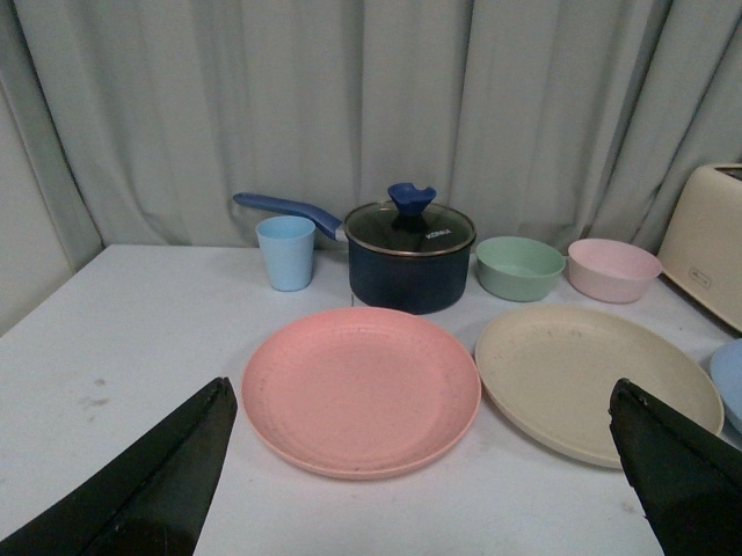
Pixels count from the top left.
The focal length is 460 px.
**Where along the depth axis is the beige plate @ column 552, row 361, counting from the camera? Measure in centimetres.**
50.2 cm.

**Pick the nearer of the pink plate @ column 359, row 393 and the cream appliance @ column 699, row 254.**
The pink plate.

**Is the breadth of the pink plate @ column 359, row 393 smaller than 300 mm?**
Yes.

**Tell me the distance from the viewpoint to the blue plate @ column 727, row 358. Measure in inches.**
19.6 in.

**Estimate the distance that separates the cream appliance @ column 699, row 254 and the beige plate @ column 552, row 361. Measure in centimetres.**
28.9 cm.

